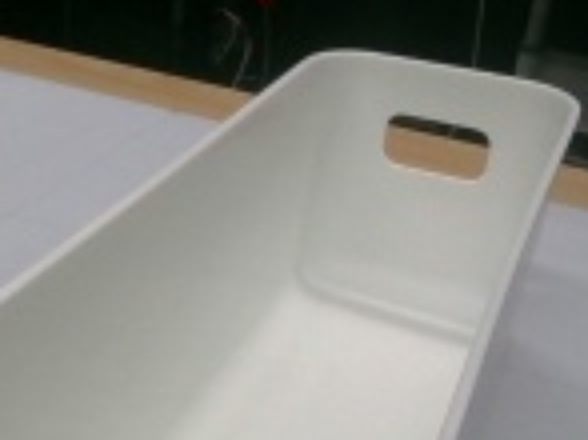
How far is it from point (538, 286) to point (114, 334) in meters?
0.225

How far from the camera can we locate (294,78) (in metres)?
0.303

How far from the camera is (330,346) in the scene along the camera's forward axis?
1.075ft

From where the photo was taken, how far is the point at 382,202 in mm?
343

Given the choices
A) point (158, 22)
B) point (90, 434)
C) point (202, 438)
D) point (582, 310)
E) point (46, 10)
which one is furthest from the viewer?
point (158, 22)

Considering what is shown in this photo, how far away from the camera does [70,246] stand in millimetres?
196

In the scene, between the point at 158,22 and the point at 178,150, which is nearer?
the point at 178,150

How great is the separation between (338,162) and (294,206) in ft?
0.087

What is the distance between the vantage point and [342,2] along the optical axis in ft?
6.494

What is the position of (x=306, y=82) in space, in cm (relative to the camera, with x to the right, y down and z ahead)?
(0.4, -4.9, 31.4)

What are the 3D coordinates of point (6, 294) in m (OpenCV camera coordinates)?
(-0.060, 0.015, 0.177)

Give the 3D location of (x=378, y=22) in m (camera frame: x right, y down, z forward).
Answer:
(0.170, -0.407, 1.821)

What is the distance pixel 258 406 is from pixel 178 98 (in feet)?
1.046

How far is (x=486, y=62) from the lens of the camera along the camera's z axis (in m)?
1.818

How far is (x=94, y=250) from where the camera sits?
0.205 m

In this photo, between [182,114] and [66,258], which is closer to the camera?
[66,258]

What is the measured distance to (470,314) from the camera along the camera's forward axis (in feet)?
1.118

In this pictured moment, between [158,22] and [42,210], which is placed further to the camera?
[158,22]

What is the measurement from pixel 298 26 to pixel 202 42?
24.0cm

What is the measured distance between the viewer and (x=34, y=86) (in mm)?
545

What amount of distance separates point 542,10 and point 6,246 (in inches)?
58.63

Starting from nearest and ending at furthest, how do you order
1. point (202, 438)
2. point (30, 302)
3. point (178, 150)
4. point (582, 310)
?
1. point (30, 302)
2. point (202, 438)
3. point (582, 310)
4. point (178, 150)

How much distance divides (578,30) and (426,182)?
152.6 centimetres
